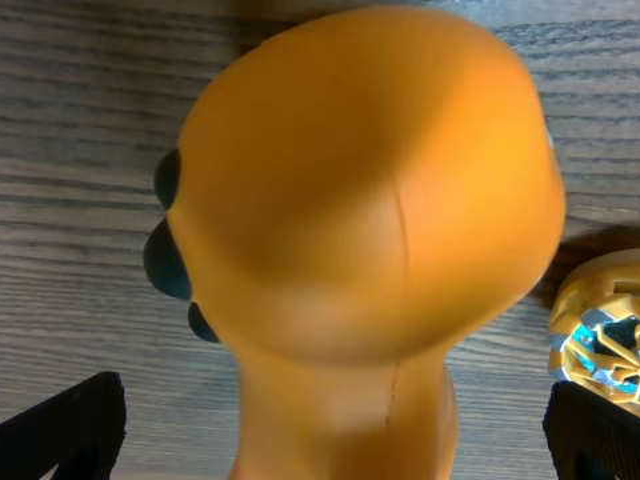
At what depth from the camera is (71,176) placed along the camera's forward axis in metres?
0.118

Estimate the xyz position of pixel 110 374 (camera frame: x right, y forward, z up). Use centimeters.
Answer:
(-4.4, 9.2, -2.8)

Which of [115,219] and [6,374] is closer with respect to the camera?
[115,219]

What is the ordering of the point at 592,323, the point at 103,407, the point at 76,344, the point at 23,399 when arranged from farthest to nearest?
the point at 23,399 → the point at 76,344 → the point at 592,323 → the point at 103,407

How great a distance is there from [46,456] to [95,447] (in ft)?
0.049

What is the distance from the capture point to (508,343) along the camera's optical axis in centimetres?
15.0

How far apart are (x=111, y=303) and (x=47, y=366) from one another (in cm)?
4.7

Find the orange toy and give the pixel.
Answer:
(363, 254)

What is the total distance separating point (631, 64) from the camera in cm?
9.6

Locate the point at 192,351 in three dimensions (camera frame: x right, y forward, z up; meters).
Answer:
(-0.046, 0.158, -0.040)

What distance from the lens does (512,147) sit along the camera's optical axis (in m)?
0.064

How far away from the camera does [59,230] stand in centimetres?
12.9

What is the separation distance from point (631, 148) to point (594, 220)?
2.2 centimetres

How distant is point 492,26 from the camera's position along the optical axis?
0.306ft

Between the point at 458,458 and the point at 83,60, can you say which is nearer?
the point at 83,60

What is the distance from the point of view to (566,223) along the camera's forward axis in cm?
12.0

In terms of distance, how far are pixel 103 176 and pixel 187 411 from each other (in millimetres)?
107

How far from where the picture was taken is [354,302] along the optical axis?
0.060 metres
